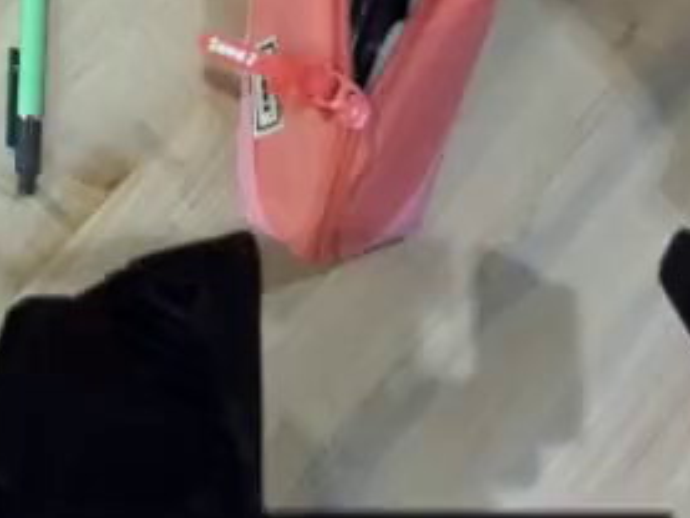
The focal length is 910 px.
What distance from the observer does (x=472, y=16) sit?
1.071ft

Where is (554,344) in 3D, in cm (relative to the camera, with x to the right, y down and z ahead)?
(8.9, 3.6, 40.2)

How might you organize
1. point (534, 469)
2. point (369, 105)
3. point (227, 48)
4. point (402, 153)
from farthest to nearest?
point (534, 469), point (227, 48), point (402, 153), point (369, 105)

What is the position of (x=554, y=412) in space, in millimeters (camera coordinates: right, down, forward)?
(88, 64, 401)

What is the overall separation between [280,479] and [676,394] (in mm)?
173

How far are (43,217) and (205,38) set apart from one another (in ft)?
0.34

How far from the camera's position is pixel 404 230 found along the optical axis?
1.257ft

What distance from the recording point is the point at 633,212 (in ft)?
1.35

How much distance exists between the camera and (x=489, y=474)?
0.40 m

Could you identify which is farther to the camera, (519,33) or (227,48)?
(519,33)

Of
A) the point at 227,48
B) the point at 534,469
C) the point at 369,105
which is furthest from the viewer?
the point at 534,469

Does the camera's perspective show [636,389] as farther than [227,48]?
Yes

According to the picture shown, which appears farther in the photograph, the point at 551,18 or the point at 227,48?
the point at 551,18

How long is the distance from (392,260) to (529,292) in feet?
0.20

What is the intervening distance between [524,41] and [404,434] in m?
0.18

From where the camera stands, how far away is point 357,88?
306mm

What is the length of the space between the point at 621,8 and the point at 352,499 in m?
0.25

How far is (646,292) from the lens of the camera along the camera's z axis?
410 millimetres

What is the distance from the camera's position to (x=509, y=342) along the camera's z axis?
1.312ft

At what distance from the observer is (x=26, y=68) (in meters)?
0.37

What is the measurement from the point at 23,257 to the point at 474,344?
19.5 centimetres

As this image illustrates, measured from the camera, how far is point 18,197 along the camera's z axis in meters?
0.37

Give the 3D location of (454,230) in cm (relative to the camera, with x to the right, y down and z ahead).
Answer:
(4.7, -1.3, 40.0)
